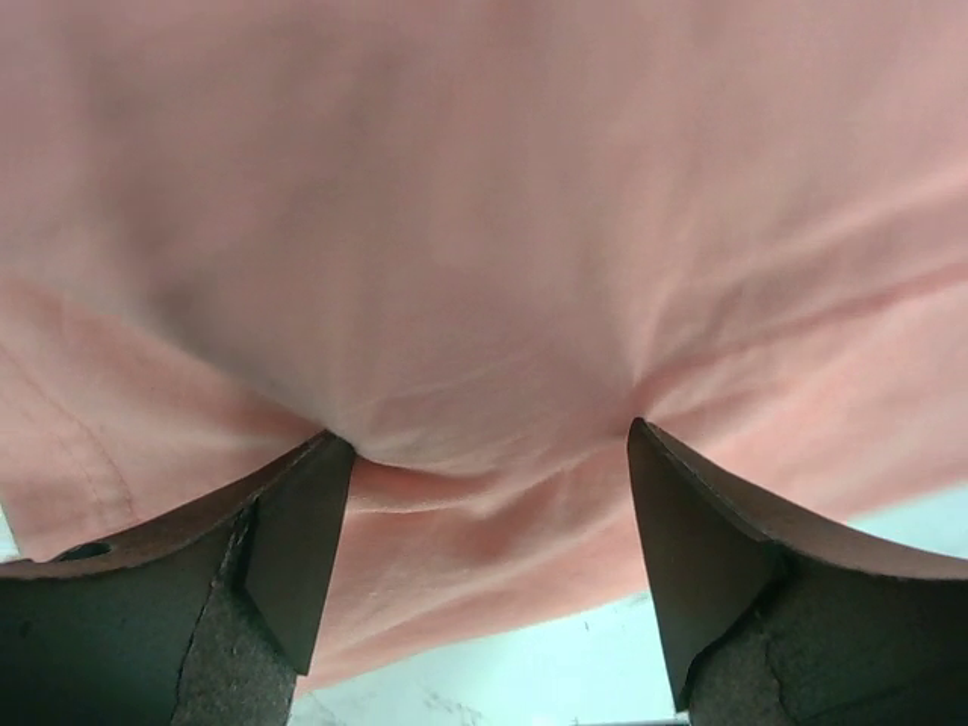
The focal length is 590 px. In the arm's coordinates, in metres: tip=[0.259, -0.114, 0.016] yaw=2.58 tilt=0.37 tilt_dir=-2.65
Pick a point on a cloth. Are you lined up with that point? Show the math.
Cloth: at (469, 235)
Where the gripper would land: (485, 439)
Gap right in the image: about -0.002 m
Gap up in the image: about 0.053 m
Image right, in the arm's axes = (cos(yaw), sin(yaw)) = (cos(2.58), sin(2.58)) = (-0.846, 0.533)
Image up, in the arm's axes = (-sin(yaw), cos(yaw)) = (-0.533, -0.846)
Move = gap right * image right + gap up * image up = -0.002 * (-0.846, 0.533) + 0.053 * (-0.533, -0.846) = (-0.027, -0.046) m
Goal = tip + move = (0.259, -0.114) + (-0.027, -0.046) = (0.232, -0.160) m
Length of the move = sqrt((-0.027)^2 + (-0.046)^2) = 0.053 m
Lined up (within 0.02 m)? 0.053 >= 0.02, so no
